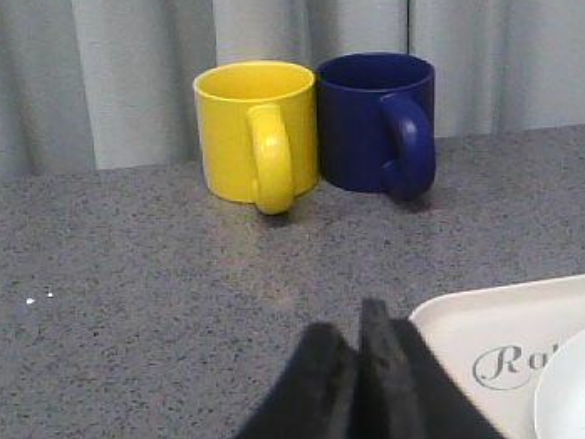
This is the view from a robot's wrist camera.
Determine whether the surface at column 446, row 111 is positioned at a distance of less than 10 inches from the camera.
No.
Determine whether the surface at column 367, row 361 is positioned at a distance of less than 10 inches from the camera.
Yes.
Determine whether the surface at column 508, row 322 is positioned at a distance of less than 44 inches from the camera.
Yes.
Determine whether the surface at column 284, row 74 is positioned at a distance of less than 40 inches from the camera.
Yes.
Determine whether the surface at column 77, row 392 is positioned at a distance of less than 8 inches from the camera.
No.
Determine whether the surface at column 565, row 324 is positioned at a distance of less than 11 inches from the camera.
No.
